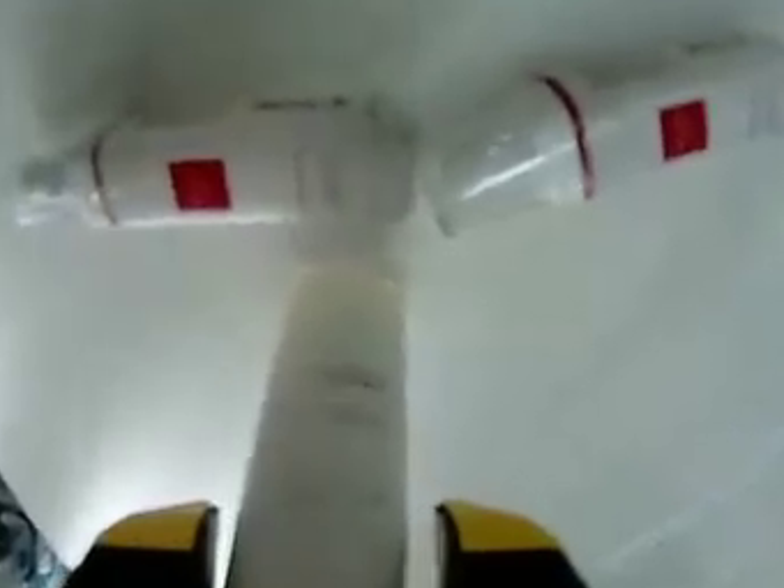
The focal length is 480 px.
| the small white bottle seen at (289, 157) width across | 2.6 centimetres |
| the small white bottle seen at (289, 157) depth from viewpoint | 11.3 centimetres |
